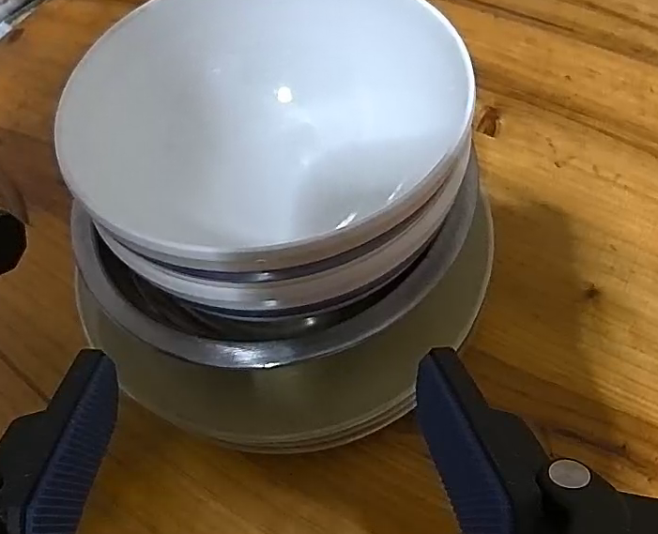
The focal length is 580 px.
Between the spot at 439,149 and the spot at 571,163, the greater distance from the camera belongs to the spot at 571,163.
In the real scene, the spot at 16,54 and the spot at 497,306 are separated by 34.0 cm, point to point.
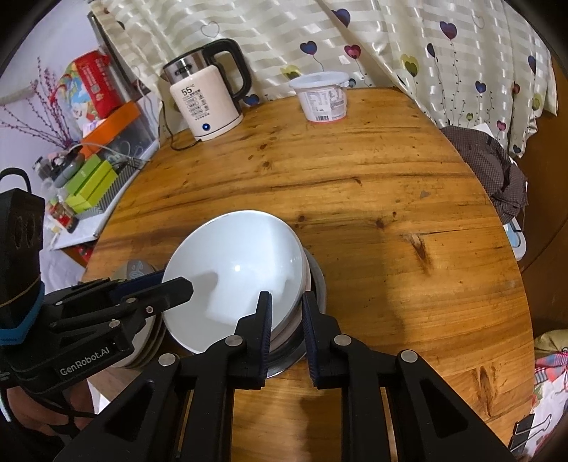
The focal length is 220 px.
Between the spot at 133,209 and the spot at 289,90, the greater distance from the camera belongs to the spot at 289,90.
In the real scene, the spot at 133,209 and the spot at 443,226 are separated by 56.5 cm, point to point.
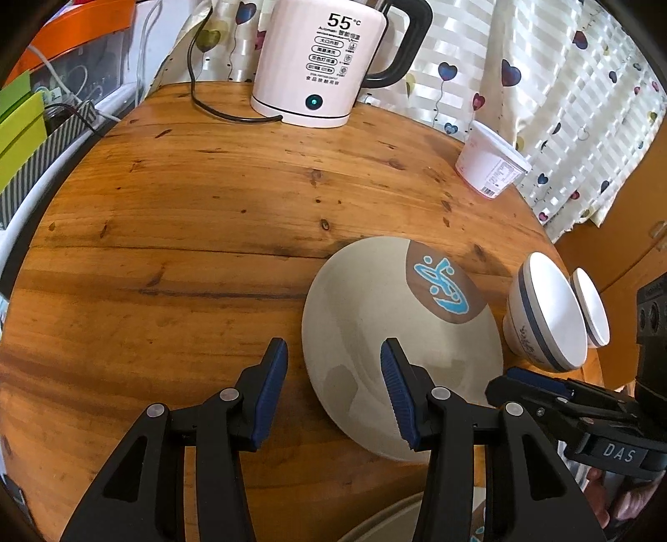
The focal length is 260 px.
Between the spot at 421,168 and the spot at 213,389, the greater distance from the camera belongs to the spot at 421,168.
In the real scene, the spot at 191,141 and the spot at 327,386 are separated by 25.7 cm, point to point.
